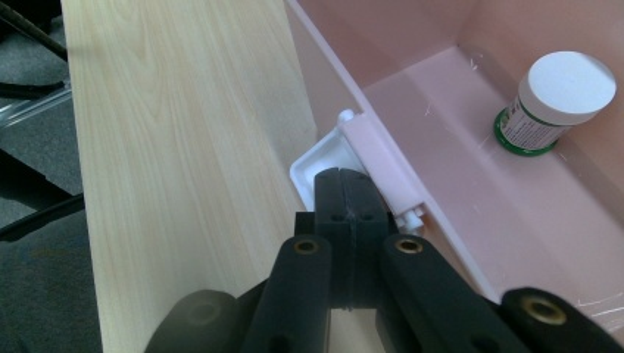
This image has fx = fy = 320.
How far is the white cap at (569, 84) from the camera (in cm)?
16.4
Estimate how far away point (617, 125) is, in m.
0.181
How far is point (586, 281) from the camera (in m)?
0.177
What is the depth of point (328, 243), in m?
0.072
